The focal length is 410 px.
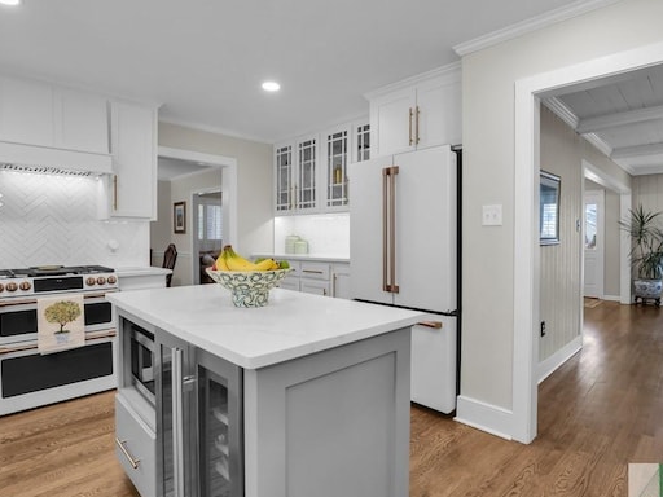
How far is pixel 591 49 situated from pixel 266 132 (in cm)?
349

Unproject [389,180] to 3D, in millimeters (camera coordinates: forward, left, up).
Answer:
(2952, -426, 499)

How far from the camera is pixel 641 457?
2.18 m

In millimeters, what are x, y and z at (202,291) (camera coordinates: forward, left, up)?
(1966, 612, -206)

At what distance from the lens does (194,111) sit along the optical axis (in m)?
4.03

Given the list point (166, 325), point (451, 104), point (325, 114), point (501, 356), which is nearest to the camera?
point (166, 325)

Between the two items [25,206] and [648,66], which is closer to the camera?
[648,66]

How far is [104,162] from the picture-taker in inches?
134

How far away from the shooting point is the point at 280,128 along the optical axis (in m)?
4.65

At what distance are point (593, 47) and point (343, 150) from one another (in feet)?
8.53

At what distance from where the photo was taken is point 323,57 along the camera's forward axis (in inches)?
111

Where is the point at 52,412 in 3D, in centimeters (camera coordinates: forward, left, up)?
(289, 192, -113)

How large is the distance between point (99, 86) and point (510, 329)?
357 centimetres

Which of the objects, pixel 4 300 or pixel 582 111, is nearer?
pixel 4 300

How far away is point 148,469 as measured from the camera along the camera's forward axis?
1605 mm

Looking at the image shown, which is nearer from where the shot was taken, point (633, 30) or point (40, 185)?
point (633, 30)

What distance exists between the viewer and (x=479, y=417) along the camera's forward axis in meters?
2.56

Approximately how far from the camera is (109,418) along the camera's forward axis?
278cm

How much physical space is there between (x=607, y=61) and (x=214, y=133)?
3842mm

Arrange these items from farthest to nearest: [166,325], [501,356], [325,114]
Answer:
[325,114], [501,356], [166,325]

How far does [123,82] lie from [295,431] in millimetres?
3212

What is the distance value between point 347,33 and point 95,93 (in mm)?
2277

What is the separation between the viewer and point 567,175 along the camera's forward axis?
154 inches
